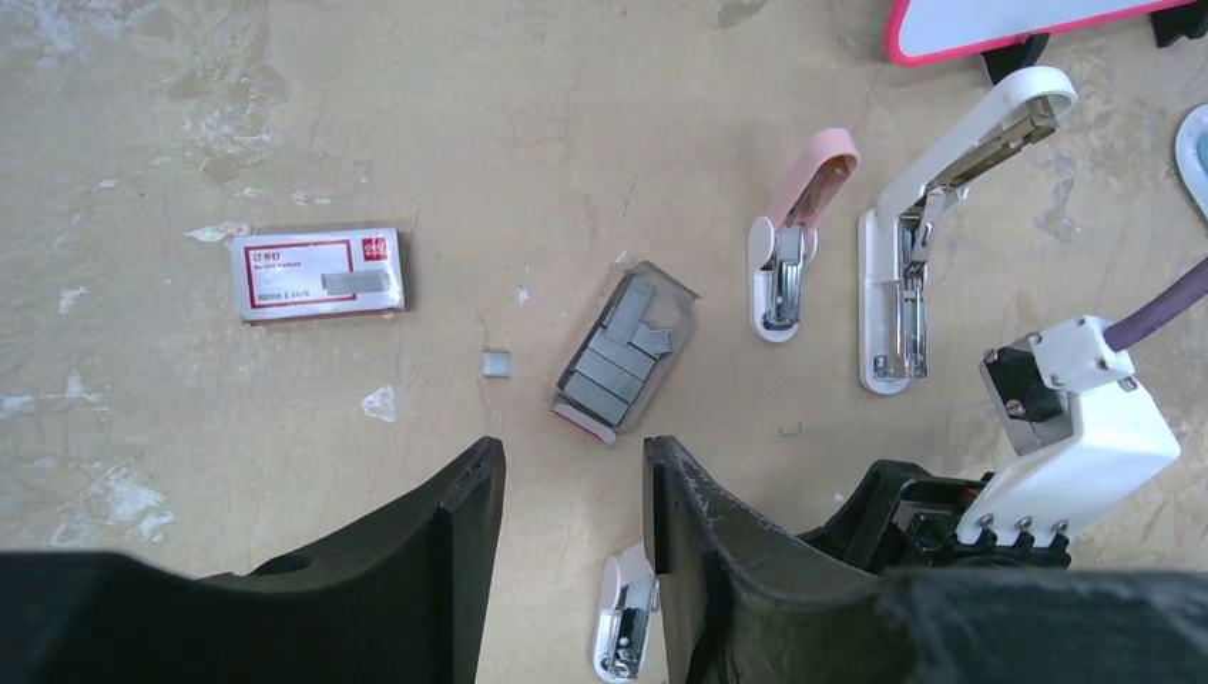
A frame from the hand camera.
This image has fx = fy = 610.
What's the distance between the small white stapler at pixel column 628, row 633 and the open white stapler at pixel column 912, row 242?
I get 248 mm.
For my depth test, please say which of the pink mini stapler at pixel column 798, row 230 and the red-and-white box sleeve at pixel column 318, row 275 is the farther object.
It would be the pink mini stapler.
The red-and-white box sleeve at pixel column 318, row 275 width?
It measures about 38 mm.
